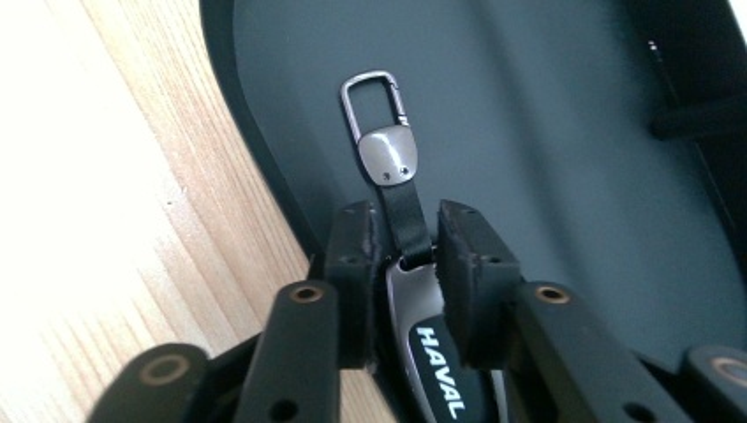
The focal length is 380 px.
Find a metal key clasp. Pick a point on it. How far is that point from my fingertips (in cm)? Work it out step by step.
Where the fingertips would meet: at (403, 233), depth ≈ 11.2 cm
Metal key clasp: at (388, 150), depth ≈ 13.9 cm
Forward = object depth - fingertip depth = 13.9 - 11.2 = 2.7 cm
Right of the fingertips ≈ -0.3 cm
Down from the fingertips ≈ -2.8 cm
Straight-line distance = √(forward² + right² + down²) = √(2.7² + (-0.3)² + (-2.8)²) = 3.9 cm
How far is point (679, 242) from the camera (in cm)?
15.5
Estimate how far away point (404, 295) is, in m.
0.125
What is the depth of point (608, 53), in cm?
14.9
